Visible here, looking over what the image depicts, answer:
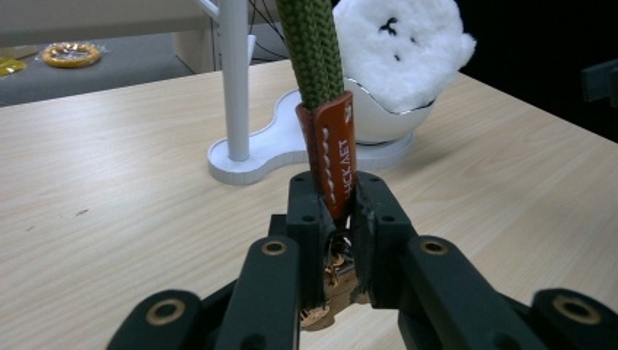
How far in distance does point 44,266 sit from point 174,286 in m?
0.088

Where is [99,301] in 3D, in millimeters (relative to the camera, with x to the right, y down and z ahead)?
(-131, 79, 197)

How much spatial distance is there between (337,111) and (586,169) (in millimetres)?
448

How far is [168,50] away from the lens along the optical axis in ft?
6.961

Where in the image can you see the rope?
(312, 50)

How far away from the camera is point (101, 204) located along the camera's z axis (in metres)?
0.255

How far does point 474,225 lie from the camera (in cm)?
28.8

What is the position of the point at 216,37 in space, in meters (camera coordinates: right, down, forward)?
(-0.492, -0.734, 1.676)

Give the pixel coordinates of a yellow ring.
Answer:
(70, 53)

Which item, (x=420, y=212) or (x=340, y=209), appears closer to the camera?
(x=340, y=209)

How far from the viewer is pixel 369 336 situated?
0.201 meters

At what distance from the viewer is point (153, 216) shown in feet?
0.827

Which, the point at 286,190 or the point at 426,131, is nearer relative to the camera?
the point at 286,190

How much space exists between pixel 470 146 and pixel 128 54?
2209 millimetres

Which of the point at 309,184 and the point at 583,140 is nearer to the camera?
the point at 309,184

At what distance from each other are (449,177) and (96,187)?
0.339 metres

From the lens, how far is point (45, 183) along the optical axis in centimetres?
26.4

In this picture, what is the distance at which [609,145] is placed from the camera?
17.07 inches

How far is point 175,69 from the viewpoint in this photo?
193.0 centimetres
